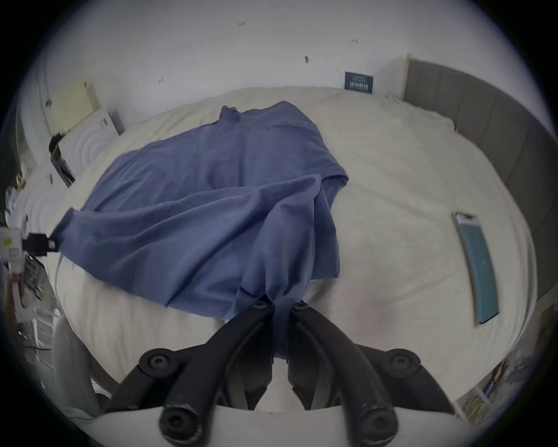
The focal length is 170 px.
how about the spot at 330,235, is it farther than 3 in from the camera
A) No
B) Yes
B
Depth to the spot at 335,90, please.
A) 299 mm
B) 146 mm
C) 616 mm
C
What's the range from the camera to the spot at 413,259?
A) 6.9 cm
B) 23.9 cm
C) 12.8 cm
C
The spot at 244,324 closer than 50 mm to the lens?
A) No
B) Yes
A
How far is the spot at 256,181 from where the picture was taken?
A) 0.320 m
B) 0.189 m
B
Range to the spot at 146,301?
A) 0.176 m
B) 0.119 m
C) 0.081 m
B
